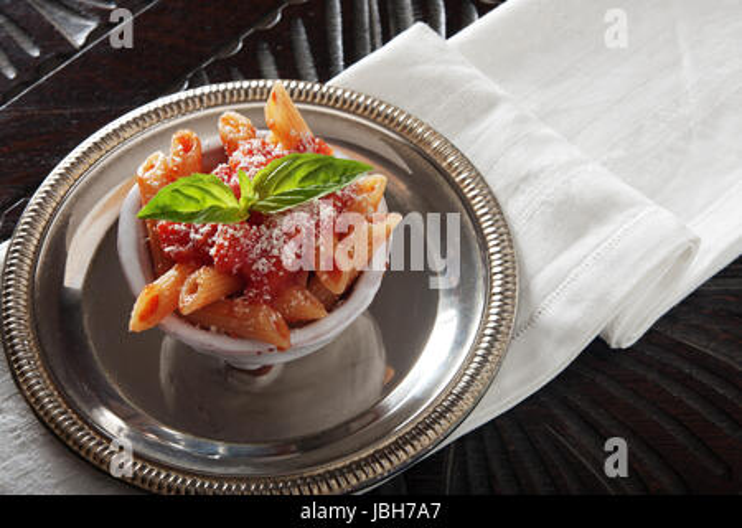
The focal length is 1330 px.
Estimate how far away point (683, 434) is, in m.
0.537
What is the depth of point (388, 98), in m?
0.603
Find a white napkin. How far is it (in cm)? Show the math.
Pixel: (544, 213)
Edge pixels: (413, 28), (630, 342)
Apparent size = √((630 - 413)² + (342 - 28)²) = 382 px
Physical size ≈ 16.0 cm
Distance = focal length · physical size / apparent size = 1330 · 16.0 / 382 = 55.7 cm
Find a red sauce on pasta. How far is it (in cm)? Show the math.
Pixel: (253, 233)
Edge pixels: (182, 263), (330, 152)
Apparent size = √((330 - 182)² + (263 - 152)²) = 185 px
Physical size ≈ 6.8 cm
Distance = focal length · physical size / apparent size = 1330 · 6.8 / 185 = 48.9 cm
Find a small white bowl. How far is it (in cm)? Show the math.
Pixel: (220, 340)
Edge pixels: (121, 264), (338, 334)
Apparent size = √((338 - 121)² + (334 - 264)²) = 228 px
Physical size ≈ 8.6 cm
Distance = focal length · physical size / apparent size = 1330 · 8.6 / 228 = 50.2 cm
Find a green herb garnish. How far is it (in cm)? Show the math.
Pixel: (254, 192)
Edge pixels: (137, 215), (370, 167)
Apparent size = √((370 - 137)² + (215 - 167)²) = 238 px
Physical size ≈ 8.7 cm
Distance = focal length · physical size / apparent size = 1330 · 8.7 / 238 = 48.6 cm
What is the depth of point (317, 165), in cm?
49.2
